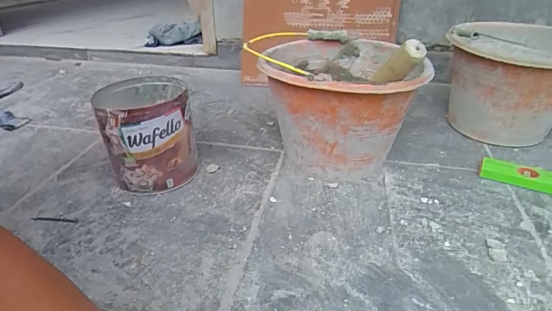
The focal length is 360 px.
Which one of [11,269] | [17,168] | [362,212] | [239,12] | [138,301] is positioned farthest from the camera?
[239,12]

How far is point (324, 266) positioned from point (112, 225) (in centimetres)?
32.4

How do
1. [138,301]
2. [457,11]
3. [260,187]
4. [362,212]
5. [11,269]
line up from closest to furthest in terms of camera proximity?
[11,269], [138,301], [362,212], [260,187], [457,11]

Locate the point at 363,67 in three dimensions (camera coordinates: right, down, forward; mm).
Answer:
(176, -177, 722)

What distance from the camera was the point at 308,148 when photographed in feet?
2.00

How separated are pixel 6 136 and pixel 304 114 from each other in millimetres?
689

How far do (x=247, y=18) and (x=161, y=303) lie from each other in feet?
3.21

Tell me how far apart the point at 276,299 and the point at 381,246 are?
0.17m

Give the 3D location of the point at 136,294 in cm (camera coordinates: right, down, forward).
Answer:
(-17.1, 17.0, 44.0)

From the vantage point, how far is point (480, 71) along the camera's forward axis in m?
0.68

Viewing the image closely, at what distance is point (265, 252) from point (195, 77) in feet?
2.49

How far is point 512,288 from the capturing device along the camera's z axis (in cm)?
44.0

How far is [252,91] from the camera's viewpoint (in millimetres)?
1008

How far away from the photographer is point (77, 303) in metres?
0.28

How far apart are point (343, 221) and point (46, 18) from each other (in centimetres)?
228.0

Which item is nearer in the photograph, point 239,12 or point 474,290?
point 474,290

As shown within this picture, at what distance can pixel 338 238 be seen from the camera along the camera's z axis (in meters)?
0.51

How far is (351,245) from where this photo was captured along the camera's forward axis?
502mm

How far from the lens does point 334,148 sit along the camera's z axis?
0.58 meters

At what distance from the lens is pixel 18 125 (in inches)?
33.45

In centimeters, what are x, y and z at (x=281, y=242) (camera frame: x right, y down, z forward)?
(0.8, 12.3, 50.9)

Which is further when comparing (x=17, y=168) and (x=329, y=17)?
(x=329, y=17)

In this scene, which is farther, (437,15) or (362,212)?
(437,15)
